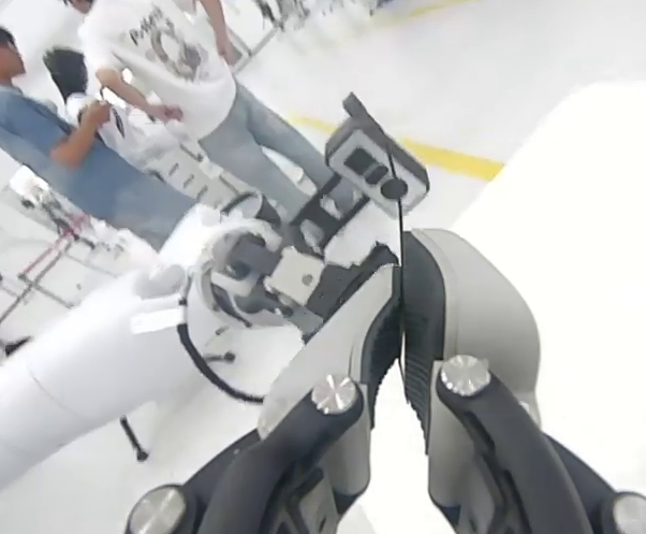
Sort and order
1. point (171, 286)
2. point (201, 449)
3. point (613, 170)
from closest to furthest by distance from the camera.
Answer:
1. point (171, 286)
2. point (613, 170)
3. point (201, 449)

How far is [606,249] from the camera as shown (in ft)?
1.44

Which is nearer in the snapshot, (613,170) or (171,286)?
(171,286)

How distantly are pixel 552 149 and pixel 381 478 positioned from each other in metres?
0.46

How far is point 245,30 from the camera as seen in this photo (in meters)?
6.29

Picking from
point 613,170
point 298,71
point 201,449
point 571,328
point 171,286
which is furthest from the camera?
point 298,71

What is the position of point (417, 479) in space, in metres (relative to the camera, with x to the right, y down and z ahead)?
(0.093, 0.202, 0.446)

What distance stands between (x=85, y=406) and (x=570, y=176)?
543 millimetres

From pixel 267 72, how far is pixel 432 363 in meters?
6.49

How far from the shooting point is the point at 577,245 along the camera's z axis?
46.9 cm

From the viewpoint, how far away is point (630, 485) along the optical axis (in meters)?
0.31

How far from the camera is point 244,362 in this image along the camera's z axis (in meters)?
2.48

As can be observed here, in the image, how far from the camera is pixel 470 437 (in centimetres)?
7.8

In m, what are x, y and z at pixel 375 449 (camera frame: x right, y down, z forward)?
(0.060, 0.195, 0.511)

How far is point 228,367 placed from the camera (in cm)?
258.3

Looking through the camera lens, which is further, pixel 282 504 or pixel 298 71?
pixel 298 71

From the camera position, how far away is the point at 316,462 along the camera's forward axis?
7.7 cm

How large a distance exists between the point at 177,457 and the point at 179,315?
2238mm

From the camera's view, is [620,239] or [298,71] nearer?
[620,239]

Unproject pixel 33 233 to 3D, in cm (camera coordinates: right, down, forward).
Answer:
(-292.5, -35.1, 552.9)

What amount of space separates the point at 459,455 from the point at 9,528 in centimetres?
399.5

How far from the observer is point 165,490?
8.0 cm

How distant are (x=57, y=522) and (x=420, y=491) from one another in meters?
2.99
